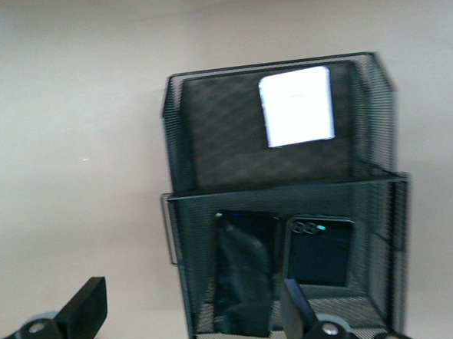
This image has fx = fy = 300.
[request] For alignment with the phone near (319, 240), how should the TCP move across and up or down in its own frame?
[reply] Right by 12.4 cm, down by 2.6 cm.
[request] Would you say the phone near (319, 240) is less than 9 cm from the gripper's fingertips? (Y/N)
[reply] N.
